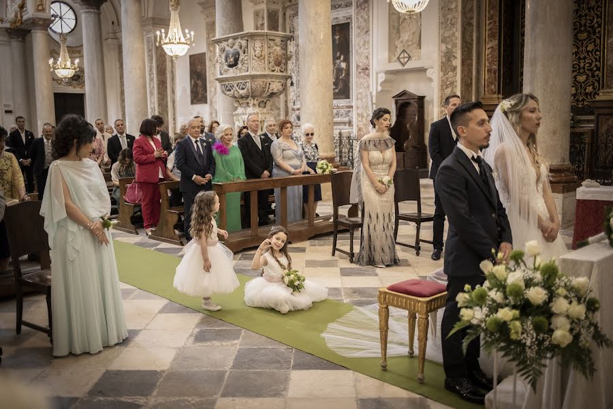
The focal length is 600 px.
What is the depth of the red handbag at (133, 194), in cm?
893.8
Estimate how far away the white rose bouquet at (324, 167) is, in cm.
825.0
